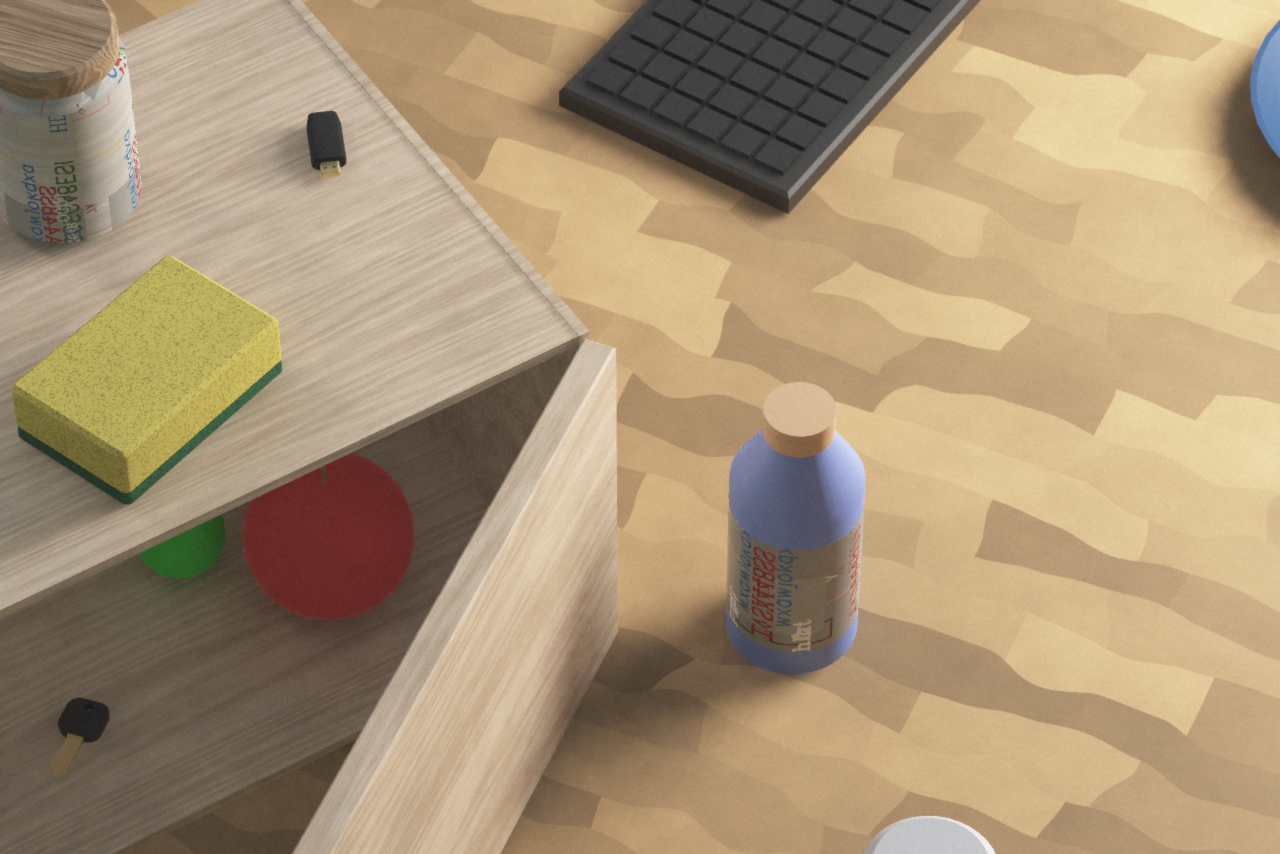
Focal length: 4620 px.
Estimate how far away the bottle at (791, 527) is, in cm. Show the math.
Actual size ≈ 5.6 cm
Edge pixels: (728, 525), (862, 530)
Size in pixels = √((862 - 728)² + (530 - 525)²) = 134 px
Depth = focal length · actual size / size in pixels = 4620 · 5.6 / 134 = 193.1 cm
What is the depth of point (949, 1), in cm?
224.0
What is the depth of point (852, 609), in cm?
197.4
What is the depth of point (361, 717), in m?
1.96
